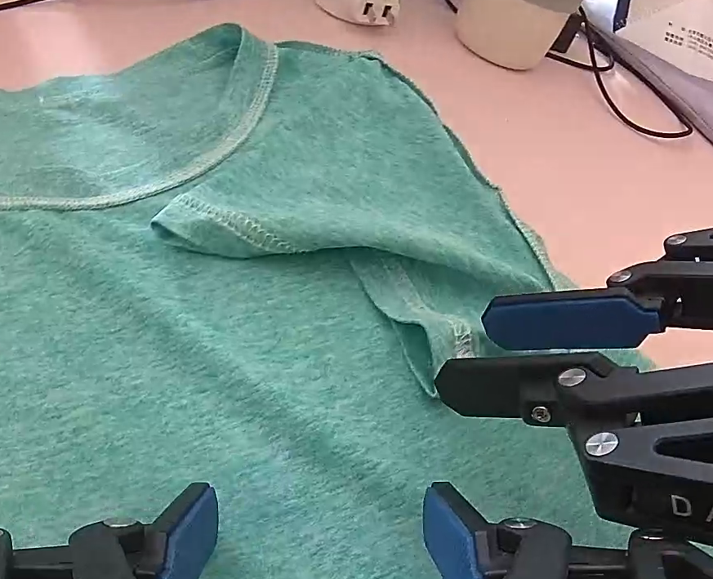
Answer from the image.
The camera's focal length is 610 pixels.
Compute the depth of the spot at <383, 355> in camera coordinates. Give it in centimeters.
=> 20.9 centimeters.
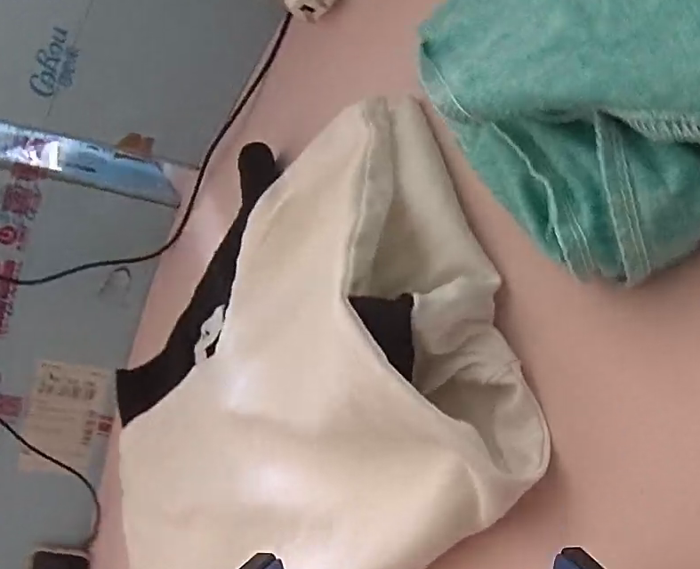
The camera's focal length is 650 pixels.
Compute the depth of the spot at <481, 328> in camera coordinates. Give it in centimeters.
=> 22.5 centimeters.
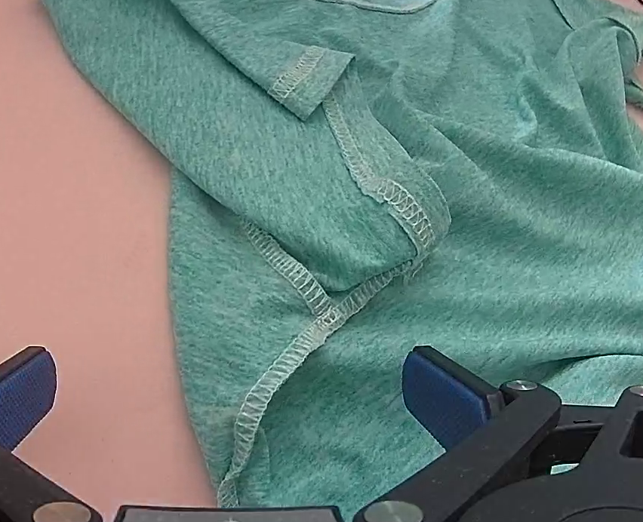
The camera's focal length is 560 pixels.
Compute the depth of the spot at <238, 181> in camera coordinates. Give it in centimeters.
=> 20.6 centimeters.
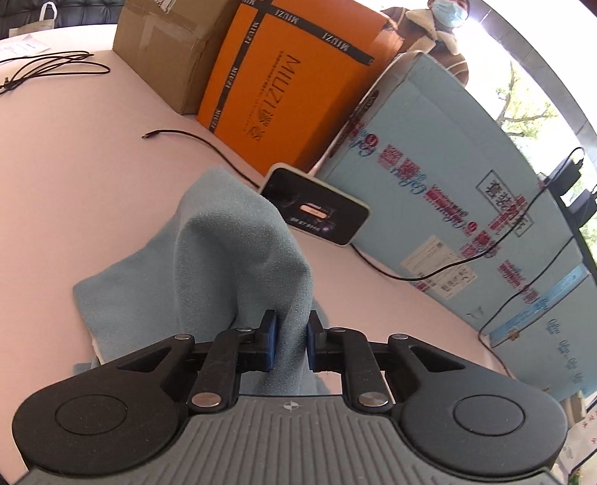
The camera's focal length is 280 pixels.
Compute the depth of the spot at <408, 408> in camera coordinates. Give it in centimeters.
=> 5.5 centimeters.
